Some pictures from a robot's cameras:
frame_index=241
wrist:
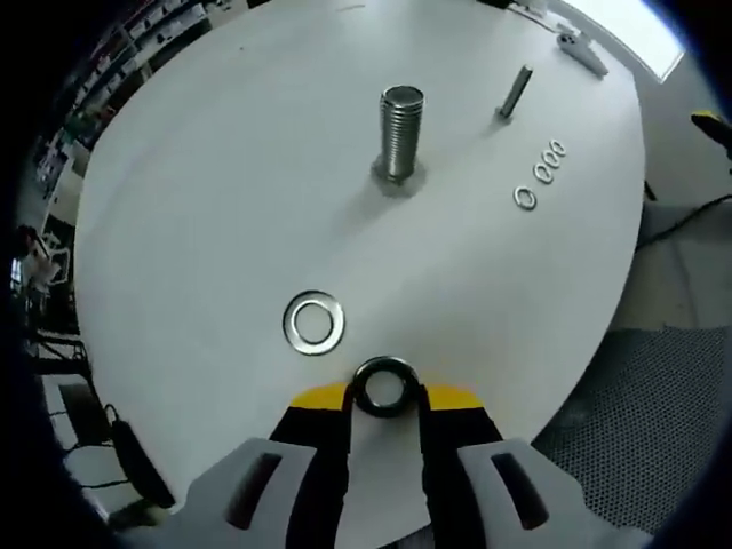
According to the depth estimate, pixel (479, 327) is 129 millimetres from the camera.
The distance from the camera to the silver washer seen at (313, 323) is 131 millimetres.
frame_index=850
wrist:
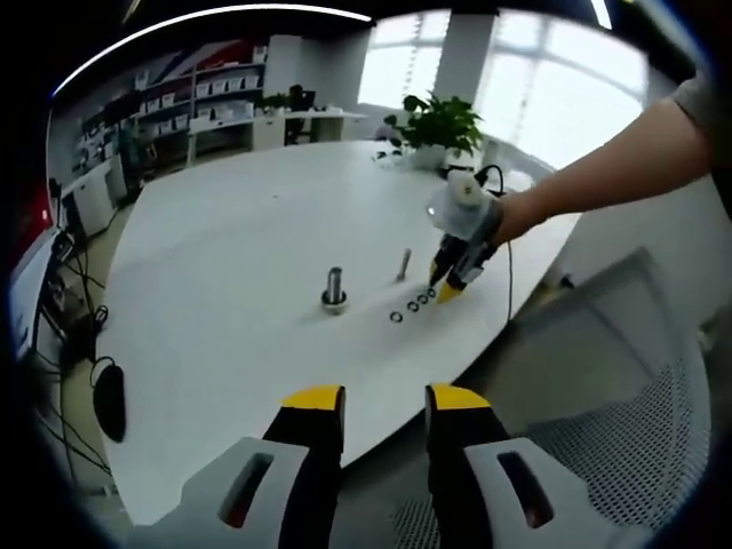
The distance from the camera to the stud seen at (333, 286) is 311 millimetres.
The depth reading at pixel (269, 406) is 222 millimetres.
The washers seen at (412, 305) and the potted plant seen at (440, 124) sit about 812 millimetres from each other.
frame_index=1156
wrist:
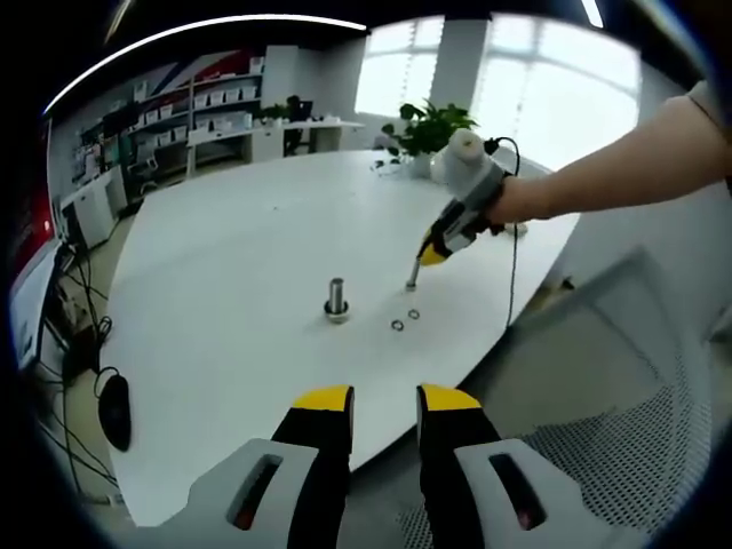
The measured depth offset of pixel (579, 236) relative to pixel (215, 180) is 876 millimetres.
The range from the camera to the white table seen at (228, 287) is 355 millimetres.
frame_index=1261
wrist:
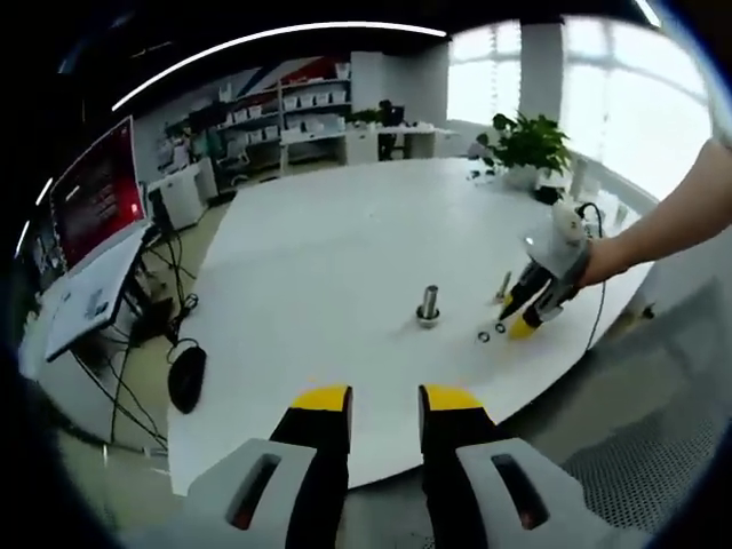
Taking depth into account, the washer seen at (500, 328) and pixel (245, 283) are 478 millimetres apart.
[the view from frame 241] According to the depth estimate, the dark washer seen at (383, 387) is 124 millimetres from the camera.
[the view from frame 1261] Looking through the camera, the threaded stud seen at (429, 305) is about 330 millimetres away.
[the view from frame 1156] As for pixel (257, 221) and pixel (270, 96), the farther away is pixel (270, 96).
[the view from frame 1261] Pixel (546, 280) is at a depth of 283 millimetres.
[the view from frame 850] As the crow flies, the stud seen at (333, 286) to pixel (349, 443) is 193 millimetres.
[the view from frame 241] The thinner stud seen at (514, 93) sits 126 millimetres from the camera.
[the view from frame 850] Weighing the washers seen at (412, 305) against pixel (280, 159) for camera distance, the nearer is the washers seen at (412, 305).
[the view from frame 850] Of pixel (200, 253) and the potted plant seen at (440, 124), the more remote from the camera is the potted plant seen at (440, 124).
